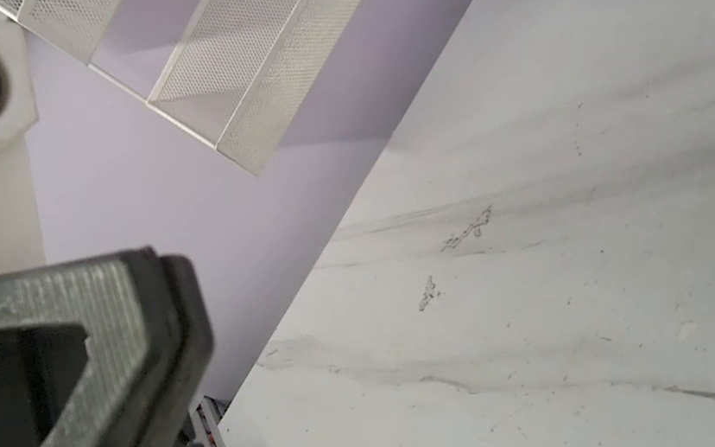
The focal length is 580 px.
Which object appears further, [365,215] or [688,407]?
[365,215]

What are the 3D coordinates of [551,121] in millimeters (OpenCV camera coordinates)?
(128, -66, 483)

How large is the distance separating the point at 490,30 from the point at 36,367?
552mm

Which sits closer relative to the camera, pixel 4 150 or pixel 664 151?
pixel 4 150

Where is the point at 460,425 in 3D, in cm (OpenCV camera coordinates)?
(6.1, 12.4, 40.4)

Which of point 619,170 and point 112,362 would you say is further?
point 619,170

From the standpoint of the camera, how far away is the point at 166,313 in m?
0.077

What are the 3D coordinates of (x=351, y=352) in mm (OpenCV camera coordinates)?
(-9, 105, 518)

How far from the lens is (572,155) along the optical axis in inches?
17.88

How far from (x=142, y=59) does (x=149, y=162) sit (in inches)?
3.73

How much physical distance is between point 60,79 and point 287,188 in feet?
0.859

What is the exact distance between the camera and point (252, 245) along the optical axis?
2.108 feet

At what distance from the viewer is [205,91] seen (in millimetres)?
557

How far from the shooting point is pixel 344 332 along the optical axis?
54.0 centimetres

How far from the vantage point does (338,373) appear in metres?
0.518

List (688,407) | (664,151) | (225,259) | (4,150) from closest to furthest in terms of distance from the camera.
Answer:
(4,150) → (688,407) → (664,151) → (225,259)

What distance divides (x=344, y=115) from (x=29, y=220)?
52.5 cm

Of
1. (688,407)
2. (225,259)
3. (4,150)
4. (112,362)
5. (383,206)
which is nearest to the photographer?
(112,362)

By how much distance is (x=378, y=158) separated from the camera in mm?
639

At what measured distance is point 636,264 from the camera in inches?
14.97

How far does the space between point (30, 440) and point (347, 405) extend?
1.313 feet

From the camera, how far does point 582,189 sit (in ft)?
1.422

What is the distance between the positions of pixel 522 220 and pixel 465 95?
16.2 centimetres
